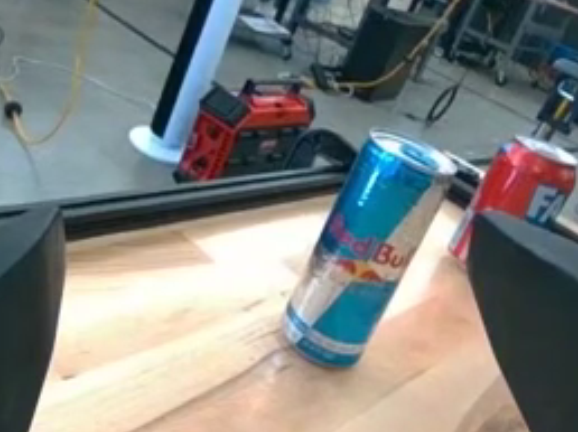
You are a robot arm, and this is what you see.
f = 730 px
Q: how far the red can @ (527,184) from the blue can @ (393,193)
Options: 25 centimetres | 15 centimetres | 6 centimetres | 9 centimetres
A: 25 centimetres
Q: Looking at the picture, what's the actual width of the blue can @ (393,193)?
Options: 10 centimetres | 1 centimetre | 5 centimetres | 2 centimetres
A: 5 centimetres
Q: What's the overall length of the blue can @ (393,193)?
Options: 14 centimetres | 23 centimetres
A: 14 centimetres
